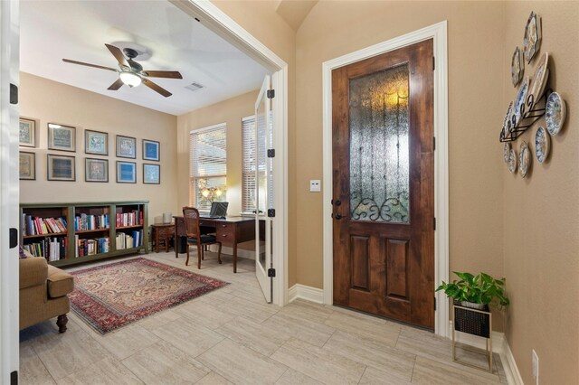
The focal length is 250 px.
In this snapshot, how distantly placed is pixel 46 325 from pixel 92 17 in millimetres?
2987

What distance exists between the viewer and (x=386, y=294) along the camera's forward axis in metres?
2.21

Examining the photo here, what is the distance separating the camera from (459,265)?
74.7 inches

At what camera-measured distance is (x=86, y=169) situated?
14.0ft

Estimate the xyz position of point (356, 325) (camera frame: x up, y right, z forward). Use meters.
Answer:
(-1.15, 0.58, 2.12)

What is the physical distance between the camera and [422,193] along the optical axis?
6.64 ft

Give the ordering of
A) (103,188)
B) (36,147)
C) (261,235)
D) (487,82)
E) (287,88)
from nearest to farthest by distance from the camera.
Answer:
(487,82)
(287,88)
(261,235)
(36,147)
(103,188)

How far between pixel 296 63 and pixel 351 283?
2.39 m

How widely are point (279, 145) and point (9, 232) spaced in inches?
76.4

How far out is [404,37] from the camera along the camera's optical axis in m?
2.10

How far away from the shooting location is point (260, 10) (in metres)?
2.26

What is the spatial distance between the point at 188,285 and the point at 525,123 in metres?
3.42

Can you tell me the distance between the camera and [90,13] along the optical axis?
247 centimetres

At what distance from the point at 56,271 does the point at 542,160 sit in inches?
136

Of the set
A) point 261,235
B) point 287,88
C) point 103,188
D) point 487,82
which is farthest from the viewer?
point 103,188

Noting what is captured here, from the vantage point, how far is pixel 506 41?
1693mm

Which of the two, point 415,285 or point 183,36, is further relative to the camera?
point 183,36

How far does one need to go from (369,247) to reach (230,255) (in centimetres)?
306

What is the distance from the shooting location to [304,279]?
2.67 meters

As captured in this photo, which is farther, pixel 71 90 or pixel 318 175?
pixel 71 90

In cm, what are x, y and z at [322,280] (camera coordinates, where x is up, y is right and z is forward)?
(-91, 34, 256)

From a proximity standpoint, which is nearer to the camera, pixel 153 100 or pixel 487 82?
pixel 487 82

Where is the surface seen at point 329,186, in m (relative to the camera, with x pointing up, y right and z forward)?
(0.06, 0.40, 2.48)
